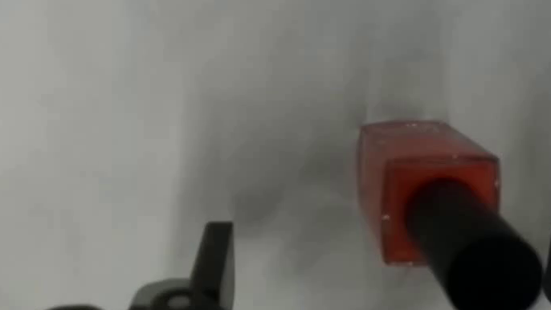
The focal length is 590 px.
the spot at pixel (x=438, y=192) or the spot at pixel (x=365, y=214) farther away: The spot at pixel (x=365, y=214)
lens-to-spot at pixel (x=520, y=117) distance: 0.174 metres
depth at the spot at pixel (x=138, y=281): 0.190 metres
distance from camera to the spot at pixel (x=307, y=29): 0.170 metres
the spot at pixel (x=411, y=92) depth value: 0.173 metres
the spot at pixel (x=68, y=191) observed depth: 0.183 metres
